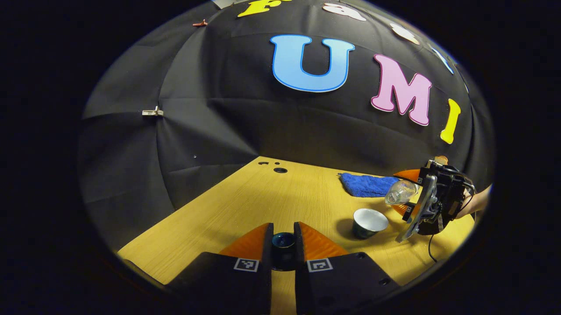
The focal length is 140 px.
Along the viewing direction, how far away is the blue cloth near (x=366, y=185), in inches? Close to 17.4 in.
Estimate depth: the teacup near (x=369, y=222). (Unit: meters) Maybe 0.232 m.
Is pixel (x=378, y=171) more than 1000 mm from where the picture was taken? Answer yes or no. No
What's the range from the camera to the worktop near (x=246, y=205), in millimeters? Roughly 313 mm.
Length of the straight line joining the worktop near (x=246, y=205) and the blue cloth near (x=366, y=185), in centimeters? Just about 40.9 cm.
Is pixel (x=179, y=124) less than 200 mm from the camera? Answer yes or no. No
